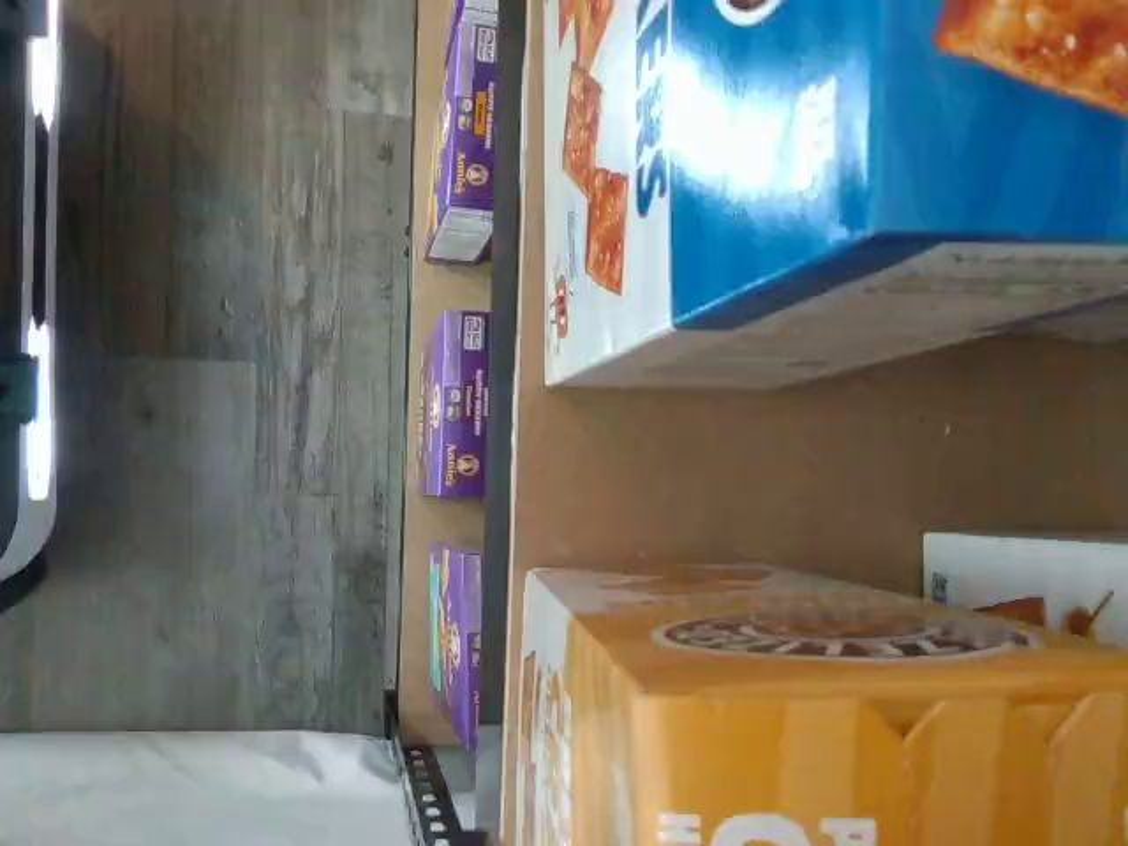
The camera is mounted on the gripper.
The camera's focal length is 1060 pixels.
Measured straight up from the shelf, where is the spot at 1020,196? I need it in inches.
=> 8.4 in
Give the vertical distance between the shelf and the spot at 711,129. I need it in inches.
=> 6.1 in
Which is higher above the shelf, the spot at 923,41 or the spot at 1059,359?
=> the spot at 923,41
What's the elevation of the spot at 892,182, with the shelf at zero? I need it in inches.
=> 8.3 in
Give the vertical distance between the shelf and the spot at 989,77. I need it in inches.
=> 8.4 in
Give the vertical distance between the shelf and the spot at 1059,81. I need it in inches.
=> 8.5 in
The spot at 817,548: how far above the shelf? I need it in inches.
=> 0.0 in
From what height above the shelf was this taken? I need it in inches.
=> 12.7 in
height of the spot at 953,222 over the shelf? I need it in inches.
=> 8.4 in
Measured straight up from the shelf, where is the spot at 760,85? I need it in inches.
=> 6.9 in
